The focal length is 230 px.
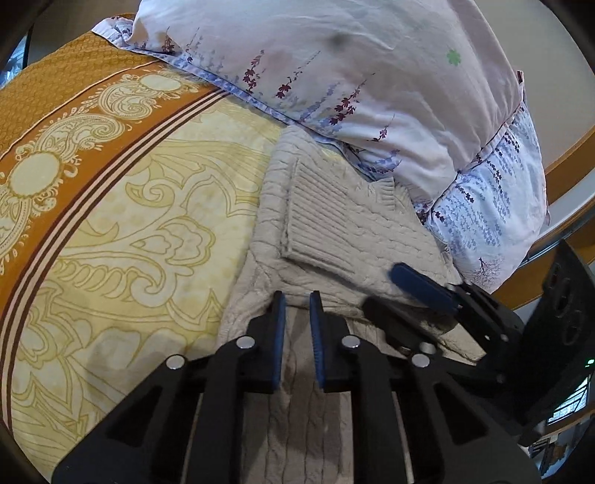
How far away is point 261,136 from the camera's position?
0.651ft

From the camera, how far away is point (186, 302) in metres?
0.098

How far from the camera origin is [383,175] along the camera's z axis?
27.1 centimetres

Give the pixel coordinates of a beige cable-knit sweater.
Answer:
(335, 223)

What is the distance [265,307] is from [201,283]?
3.5cm

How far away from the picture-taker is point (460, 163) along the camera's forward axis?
0.938 ft

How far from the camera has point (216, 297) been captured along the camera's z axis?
0.108 m

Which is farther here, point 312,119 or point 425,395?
point 312,119

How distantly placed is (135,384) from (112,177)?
0.366 ft

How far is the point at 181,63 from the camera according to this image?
17.6 centimetres

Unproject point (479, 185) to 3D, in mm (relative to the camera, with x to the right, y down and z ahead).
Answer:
(313, -98, 288)

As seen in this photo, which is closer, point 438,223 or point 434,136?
point 434,136

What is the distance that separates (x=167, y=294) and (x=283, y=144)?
145mm

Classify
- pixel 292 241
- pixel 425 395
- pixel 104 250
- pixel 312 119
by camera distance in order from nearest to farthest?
pixel 425 395 → pixel 104 250 → pixel 292 241 → pixel 312 119

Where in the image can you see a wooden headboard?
(573, 164)

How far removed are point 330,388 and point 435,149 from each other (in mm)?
308

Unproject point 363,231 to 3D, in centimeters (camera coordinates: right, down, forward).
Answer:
(5.4, -0.9, 17.8)

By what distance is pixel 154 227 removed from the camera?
4.10 inches

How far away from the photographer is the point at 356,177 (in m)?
0.237
